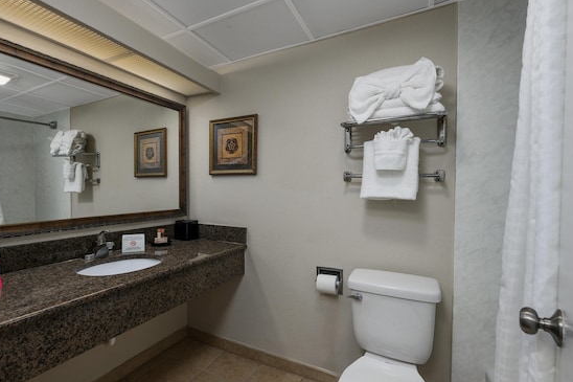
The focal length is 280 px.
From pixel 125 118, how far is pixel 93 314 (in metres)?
1.31

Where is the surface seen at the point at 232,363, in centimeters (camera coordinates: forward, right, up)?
(197, -40, -126)

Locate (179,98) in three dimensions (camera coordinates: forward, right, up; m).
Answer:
(2.24, -0.89, 0.76)

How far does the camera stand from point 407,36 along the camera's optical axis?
5.33 ft

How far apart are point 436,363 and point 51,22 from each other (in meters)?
2.65

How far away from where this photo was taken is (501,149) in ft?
4.75

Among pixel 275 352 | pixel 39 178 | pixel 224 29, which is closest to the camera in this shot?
pixel 39 178

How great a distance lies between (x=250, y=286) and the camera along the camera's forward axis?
2059 millimetres

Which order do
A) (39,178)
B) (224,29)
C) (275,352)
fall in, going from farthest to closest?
(275,352) → (224,29) → (39,178)

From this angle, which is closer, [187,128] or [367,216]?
[367,216]

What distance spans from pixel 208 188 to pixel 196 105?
27.8 inches

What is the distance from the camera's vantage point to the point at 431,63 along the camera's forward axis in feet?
4.61

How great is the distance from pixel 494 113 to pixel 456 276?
846mm

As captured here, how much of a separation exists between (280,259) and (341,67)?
132 cm

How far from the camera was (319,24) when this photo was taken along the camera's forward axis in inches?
64.8

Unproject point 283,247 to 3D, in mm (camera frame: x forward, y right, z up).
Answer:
(1943, -25, -399)

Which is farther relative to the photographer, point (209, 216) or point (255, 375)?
point (209, 216)

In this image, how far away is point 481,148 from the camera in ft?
4.84

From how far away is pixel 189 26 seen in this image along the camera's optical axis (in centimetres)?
161

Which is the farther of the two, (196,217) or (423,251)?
(196,217)

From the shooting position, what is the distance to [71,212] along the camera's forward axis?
60.0 inches

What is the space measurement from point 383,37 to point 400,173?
32.3 inches

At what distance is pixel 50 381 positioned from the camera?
4.54 ft
